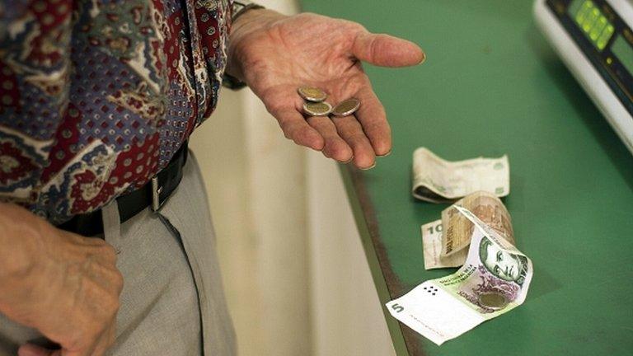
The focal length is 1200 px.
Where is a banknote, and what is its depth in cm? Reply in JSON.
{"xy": [468, 288], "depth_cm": 120.0}
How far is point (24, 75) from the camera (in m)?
0.98
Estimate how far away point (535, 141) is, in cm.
142.8
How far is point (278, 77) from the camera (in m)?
1.34
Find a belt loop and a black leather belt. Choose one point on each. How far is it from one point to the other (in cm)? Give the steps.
Belt loop: at (111, 222), depth: about 114.9 cm
Black leather belt: at (135, 199), depth: about 117.7 cm
Gap across the image: about 2.9 cm
Depth gap = 117.7 - 114.9 = 2.8 cm
Straight-line distance = sqrt(gap across the image^2 + depth gap^2) = sqrt(2.9^2 + 2.8^2) = 4.0 cm
